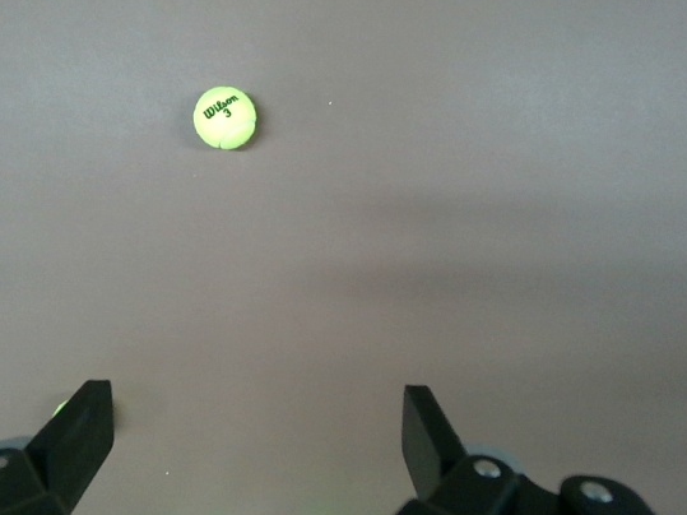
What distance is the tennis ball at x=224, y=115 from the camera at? 52.6 cm, roughly.
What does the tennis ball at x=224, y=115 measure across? Approximately 6.6 cm.
